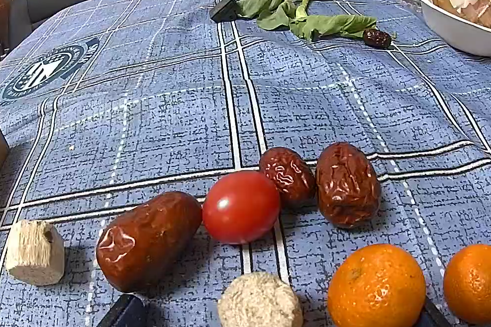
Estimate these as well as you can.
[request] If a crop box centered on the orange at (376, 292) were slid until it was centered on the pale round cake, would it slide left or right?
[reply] left
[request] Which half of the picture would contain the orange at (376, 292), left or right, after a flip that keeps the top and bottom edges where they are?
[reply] left
